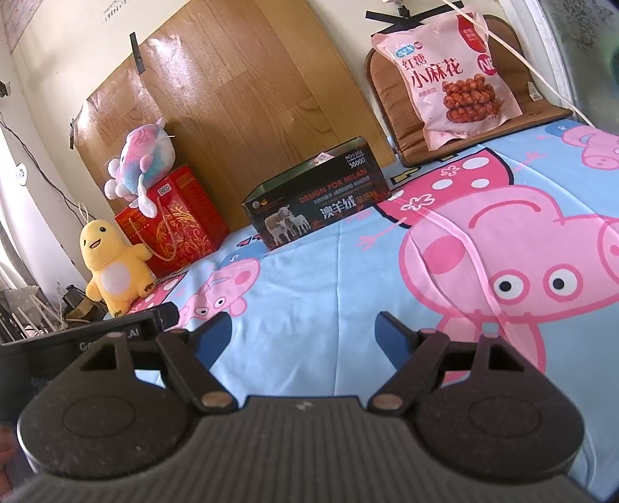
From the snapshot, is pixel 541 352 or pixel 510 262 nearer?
pixel 541 352

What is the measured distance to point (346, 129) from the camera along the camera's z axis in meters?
0.540

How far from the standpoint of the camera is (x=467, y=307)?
0.569 ft

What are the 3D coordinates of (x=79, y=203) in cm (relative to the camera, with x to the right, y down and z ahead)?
(-71.8, -14.7, 71.5)

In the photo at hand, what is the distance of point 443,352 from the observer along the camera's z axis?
0.075 meters

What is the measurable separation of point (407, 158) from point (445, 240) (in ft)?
0.935

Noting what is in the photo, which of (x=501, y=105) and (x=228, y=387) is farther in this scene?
(x=501, y=105)

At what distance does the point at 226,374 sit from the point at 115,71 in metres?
0.730

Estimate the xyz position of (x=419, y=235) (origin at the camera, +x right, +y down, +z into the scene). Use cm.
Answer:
(11.4, -1.3, 26.7)

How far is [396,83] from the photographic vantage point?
0.461m

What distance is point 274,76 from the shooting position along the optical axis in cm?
48.7

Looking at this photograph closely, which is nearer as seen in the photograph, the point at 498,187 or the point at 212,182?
the point at 498,187

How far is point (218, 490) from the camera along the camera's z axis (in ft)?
0.105

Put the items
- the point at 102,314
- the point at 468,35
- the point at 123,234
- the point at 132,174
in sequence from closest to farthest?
the point at 468,35 < the point at 132,174 < the point at 123,234 < the point at 102,314

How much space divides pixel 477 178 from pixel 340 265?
0.197 meters

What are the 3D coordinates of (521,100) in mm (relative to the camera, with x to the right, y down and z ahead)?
(432, -295, 389)

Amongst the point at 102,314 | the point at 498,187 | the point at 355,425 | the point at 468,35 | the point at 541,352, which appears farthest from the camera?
the point at 102,314

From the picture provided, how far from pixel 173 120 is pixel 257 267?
1.397 feet

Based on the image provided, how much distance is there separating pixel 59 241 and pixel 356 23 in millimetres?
958

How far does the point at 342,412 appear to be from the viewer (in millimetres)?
53

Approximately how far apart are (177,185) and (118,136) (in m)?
0.274

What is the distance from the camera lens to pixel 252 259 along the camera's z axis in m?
0.437

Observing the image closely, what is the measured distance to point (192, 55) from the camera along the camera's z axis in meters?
0.477
